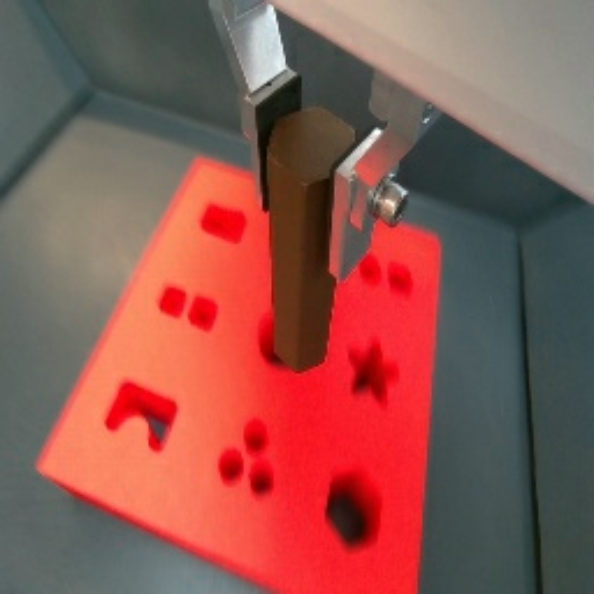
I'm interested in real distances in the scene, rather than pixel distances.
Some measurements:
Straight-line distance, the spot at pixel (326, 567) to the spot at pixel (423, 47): 20.2 centimetres.
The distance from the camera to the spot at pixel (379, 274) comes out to 29.9 centimetres.
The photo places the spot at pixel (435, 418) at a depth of 29.7 centimetres.
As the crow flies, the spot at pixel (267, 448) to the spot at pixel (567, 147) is 20.2 centimetres.
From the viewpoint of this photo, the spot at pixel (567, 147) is 6.1 centimetres away.
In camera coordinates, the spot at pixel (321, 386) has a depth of 25.0 centimetres.
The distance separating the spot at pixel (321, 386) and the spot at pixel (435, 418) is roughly 11.2 centimetres.
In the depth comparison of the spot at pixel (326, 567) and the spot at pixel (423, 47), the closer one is the spot at pixel (423, 47).
